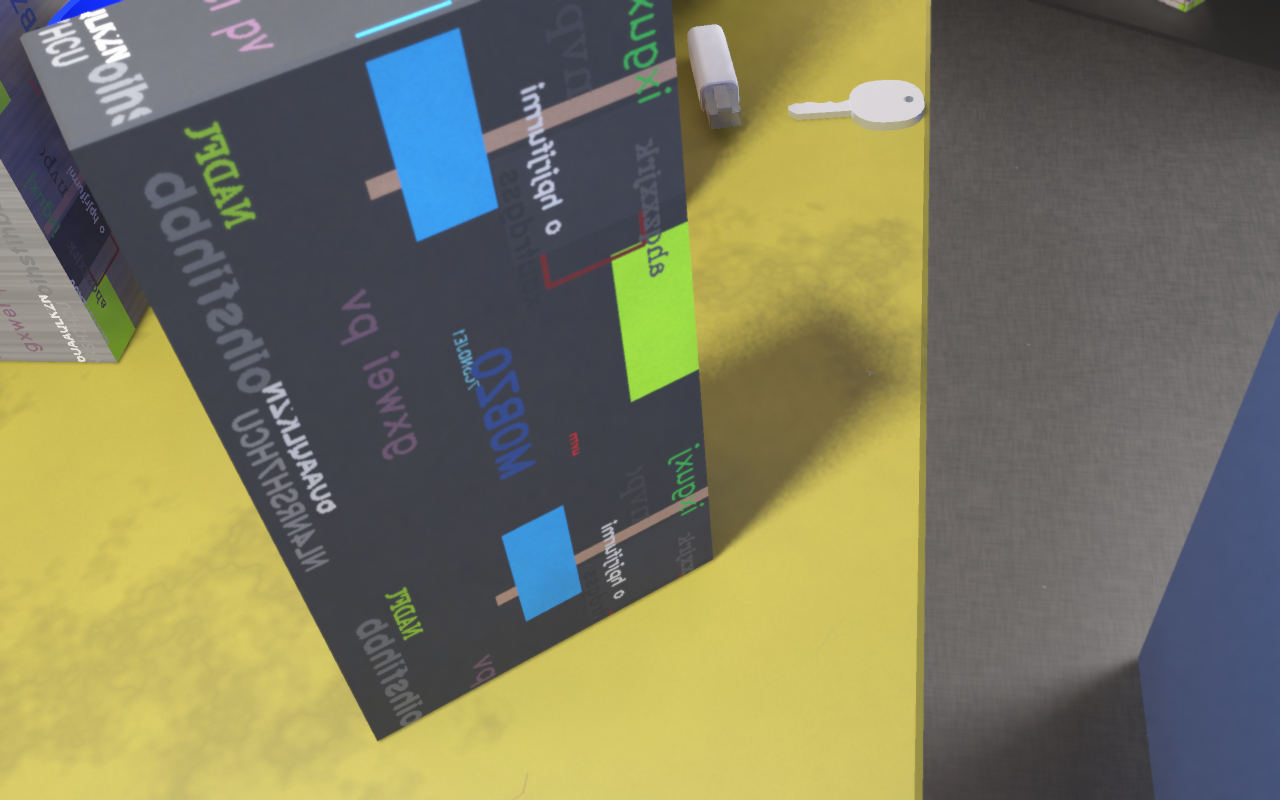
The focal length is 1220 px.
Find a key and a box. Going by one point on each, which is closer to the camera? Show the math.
Key: pixel (871, 106), depth ~ 45.6 cm
Box: pixel (417, 301), depth ~ 22.0 cm
Compare the depths: 22.0 < 45.6
Answer: box
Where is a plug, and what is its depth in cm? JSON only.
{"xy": [714, 76], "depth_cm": 46.1}
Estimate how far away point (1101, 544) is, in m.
1.198
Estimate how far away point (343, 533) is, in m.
0.248
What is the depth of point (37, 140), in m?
0.358
